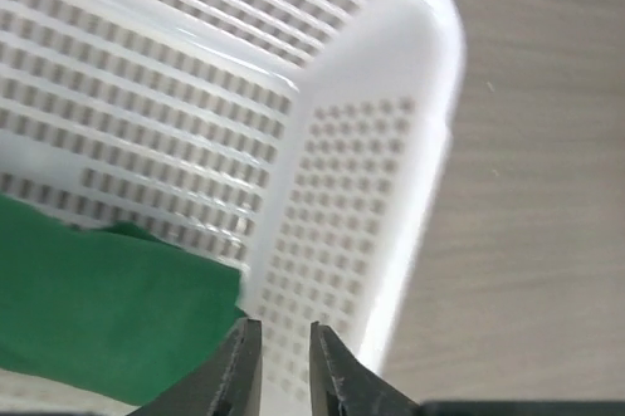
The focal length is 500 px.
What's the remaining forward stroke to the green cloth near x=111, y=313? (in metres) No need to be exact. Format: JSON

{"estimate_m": 0.05}

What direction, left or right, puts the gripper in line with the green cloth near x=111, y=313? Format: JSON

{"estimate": "left"}

